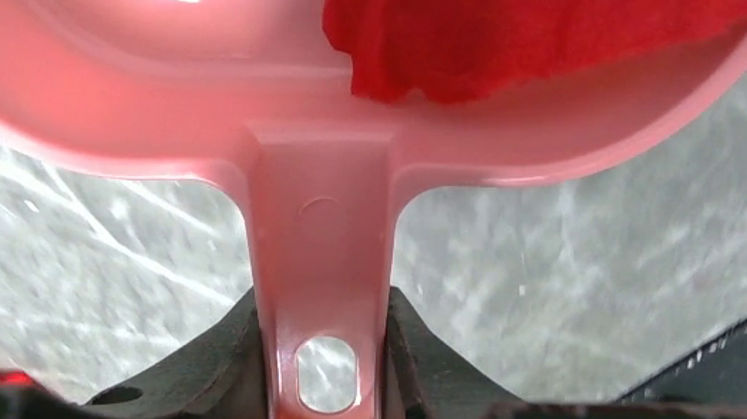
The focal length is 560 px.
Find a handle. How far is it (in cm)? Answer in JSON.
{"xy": [320, 215], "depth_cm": 9.8}
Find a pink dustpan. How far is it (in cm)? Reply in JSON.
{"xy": [124, 30], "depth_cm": 10.7}
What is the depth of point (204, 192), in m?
0.169
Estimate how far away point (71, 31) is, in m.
0.105
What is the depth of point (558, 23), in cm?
9.4
